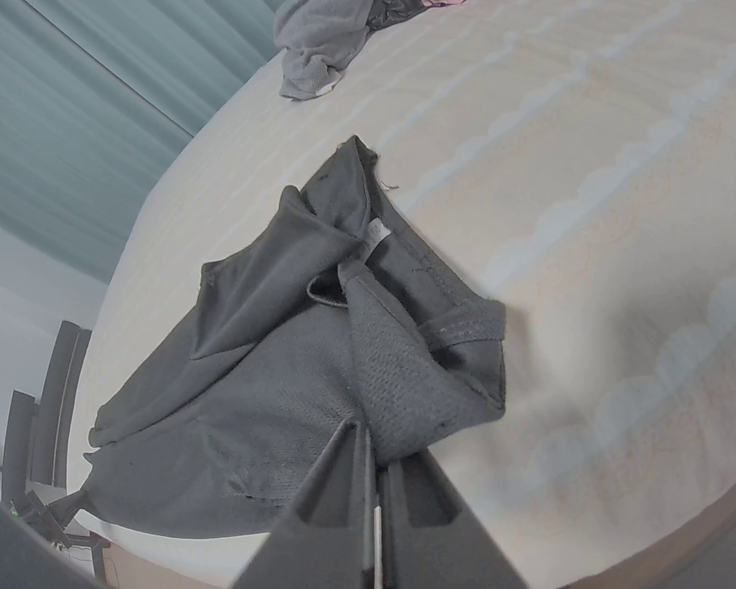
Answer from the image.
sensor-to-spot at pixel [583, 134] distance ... 11.6 cm.
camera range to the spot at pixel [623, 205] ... 9.6 cm.
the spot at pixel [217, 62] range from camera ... 105.5 cm.
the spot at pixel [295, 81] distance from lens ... 31.9 cm.
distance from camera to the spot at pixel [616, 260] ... 9.3 cm.
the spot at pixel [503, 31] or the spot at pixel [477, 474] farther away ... The spot at pixel [503, 31].
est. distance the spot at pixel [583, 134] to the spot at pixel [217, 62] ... 168.8 cm.
